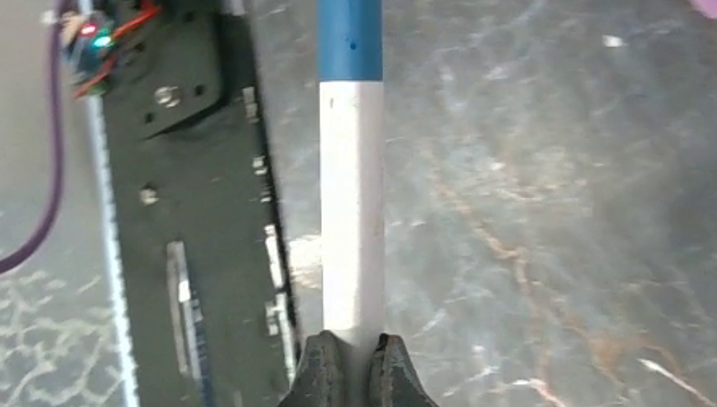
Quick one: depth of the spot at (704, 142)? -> 22 centimeters
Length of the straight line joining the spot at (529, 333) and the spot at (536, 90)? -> 9 centimeters
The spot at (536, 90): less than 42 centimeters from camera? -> Yes
